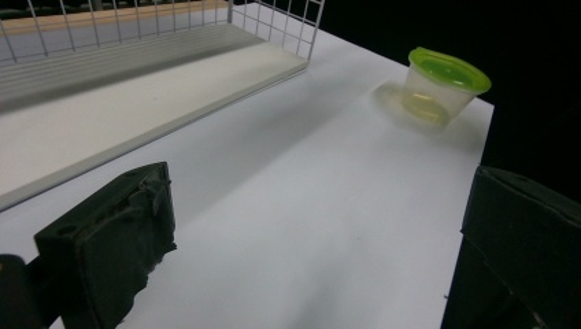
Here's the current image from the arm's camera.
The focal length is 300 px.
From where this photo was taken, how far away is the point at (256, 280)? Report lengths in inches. 7.2 inches.
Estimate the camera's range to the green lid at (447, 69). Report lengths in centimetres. 38.7 centimetres.
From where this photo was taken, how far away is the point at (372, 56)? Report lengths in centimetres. 53.1 centimetres.
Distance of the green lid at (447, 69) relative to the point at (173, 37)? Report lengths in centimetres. 35.9 centimetres.
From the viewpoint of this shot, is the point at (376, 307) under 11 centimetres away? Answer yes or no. No.
